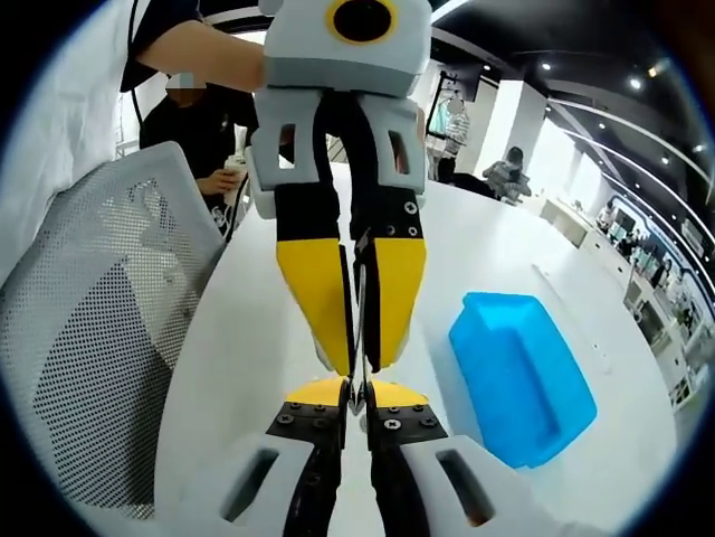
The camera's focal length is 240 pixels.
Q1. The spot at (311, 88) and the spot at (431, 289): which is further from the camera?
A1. The spot at (431, 289).

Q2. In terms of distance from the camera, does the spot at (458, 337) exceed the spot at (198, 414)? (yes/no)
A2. Yes.

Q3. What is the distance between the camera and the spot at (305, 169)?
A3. About 78mm.

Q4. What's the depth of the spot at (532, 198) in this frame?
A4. About 2414mm.

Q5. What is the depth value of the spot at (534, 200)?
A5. About 2375mm.

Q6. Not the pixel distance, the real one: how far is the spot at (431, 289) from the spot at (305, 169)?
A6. About 242mm.

